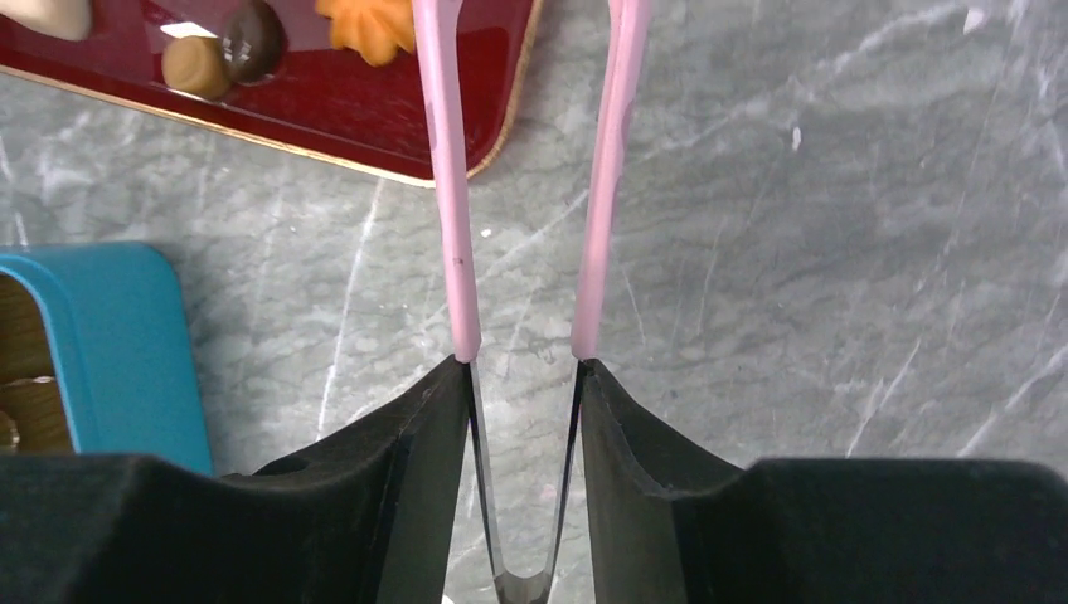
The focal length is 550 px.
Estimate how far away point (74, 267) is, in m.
0.199
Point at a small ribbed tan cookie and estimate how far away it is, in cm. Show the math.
Position in the image: (194, 69)
Edge pixels: (163, 68), (224, 68)
Apparent size = 224 - 163 = 61 px
Physical size ≈ 2.3 cm
Depth = focal length × physical size / apparent size = 550 × 2.3 / 61 = 20.7 cm
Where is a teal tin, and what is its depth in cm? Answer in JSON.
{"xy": [101, 286], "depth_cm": 20.5}
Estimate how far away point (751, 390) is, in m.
0.235
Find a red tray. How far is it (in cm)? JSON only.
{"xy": [335, 110], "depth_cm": 22.2}
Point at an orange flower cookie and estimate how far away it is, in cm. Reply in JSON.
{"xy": [372, 28], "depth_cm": 20.6}
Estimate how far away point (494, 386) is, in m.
0.243
